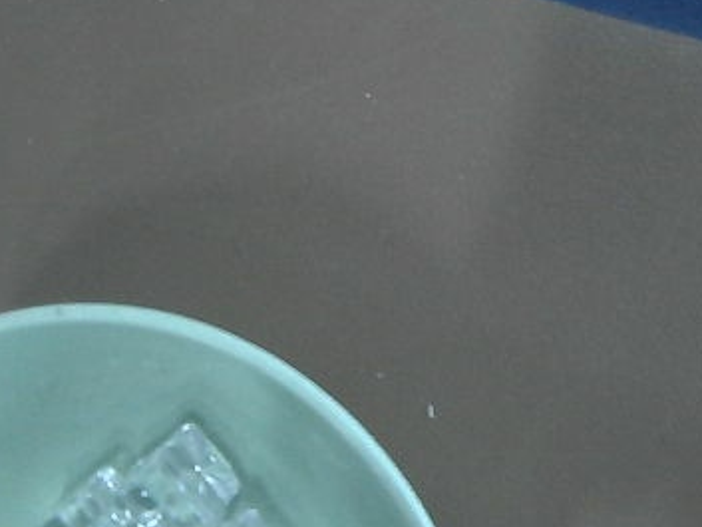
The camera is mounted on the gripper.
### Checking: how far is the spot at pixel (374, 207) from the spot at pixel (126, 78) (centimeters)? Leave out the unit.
7.1

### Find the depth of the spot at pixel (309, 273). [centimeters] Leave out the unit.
21.4

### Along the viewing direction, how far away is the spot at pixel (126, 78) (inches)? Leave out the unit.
8.9

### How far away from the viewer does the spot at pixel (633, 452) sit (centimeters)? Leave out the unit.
19.5

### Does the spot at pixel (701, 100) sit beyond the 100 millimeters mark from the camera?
yes

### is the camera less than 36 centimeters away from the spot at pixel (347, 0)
yes

